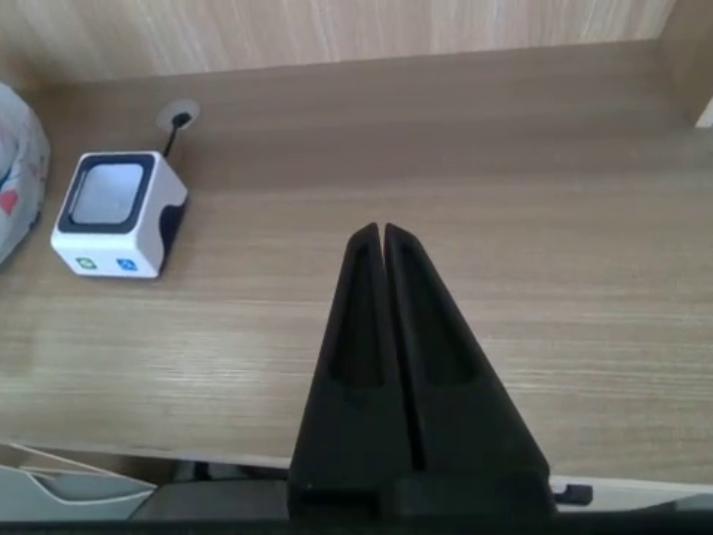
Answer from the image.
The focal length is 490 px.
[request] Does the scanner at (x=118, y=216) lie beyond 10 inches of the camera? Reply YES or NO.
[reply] YES.
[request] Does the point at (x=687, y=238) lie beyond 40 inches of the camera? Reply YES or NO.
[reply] NO.
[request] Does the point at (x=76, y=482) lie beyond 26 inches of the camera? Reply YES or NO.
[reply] YES.
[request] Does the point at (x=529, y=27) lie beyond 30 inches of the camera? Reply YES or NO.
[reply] NO.
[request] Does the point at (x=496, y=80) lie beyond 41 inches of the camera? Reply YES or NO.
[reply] NO.
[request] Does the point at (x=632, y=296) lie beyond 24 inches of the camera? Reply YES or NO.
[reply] NO.
